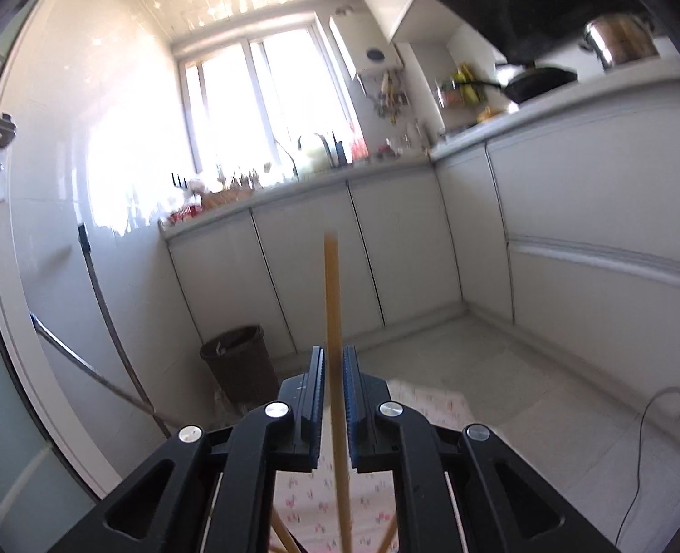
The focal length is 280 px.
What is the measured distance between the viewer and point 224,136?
1.579 meters

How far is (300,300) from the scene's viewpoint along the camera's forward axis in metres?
1.142

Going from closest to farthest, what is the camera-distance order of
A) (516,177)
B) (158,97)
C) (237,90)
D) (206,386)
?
(516,177)
(206,386)
(158,97)
(237,90)

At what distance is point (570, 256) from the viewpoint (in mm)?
539

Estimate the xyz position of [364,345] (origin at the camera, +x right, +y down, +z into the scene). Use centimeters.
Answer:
(11.3, 30.9, 122.6)

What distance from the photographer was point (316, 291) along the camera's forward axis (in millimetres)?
1145

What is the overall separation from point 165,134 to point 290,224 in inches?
38.23

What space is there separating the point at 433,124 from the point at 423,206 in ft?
2.221

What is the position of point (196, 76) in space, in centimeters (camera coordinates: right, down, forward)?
(-104.1, -148.6, 146.5)

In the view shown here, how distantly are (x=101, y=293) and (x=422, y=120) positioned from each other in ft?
5.877

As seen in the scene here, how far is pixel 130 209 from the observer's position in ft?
2.592

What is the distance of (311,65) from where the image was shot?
5.070ft

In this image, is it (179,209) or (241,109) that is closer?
(179,209)

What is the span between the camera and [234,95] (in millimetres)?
1543

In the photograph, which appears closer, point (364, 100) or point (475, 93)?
point (475, 93)

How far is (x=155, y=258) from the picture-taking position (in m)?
0.912

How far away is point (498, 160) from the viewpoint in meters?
0.709

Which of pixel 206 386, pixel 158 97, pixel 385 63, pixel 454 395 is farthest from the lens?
pixel 385 63

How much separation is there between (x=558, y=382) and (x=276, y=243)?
3.697 ft

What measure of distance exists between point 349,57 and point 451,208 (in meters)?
1.176

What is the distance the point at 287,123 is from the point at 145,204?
1072mm

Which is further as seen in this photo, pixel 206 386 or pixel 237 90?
pixel 237 90

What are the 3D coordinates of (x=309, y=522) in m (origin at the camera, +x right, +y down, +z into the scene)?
(-0.037, 0.309, 0.250)
